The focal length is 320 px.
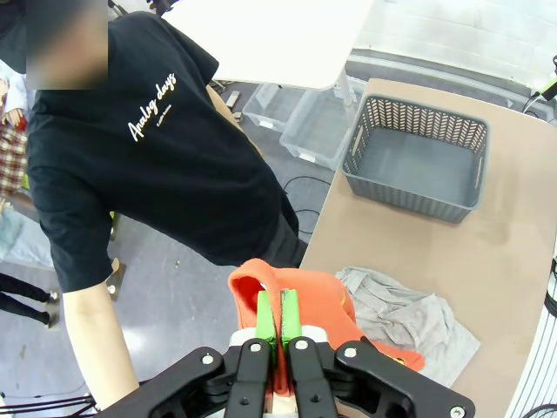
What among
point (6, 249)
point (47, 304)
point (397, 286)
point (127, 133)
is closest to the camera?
point (127, 133)

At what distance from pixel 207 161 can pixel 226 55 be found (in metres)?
0.749

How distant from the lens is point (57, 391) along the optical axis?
188.3cm

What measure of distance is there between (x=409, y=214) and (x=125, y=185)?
0.596 m

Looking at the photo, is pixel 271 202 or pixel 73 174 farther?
pixel 271 202

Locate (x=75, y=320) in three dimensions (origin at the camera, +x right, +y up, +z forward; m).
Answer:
(-0.288, -0.159, 0.365)

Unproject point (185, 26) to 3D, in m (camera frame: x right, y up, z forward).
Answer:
(-0.449, 0.904, 1.326)

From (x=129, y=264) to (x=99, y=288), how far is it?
1.811 meters

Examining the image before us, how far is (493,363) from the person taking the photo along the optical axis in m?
0.506

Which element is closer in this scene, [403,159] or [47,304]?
[403,159]

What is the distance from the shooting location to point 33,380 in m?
2.011

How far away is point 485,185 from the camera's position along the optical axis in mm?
641

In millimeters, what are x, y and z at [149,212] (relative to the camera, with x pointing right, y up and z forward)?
(-228, -6, 532)

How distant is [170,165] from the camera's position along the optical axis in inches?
20.49

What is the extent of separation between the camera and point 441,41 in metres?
1.571

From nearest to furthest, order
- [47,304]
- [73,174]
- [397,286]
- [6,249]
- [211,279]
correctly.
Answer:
[73,174] → [397,286] → [6,249] → [211,279] → [47,304]

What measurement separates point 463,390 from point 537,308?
0.817 ft

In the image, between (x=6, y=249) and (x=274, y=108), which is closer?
(x=6, y=249)

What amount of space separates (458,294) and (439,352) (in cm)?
13.1

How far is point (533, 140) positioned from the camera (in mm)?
623

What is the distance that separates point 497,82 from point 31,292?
12.947 ft

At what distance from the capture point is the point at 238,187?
0.649 meters

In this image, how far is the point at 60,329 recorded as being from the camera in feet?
6.818
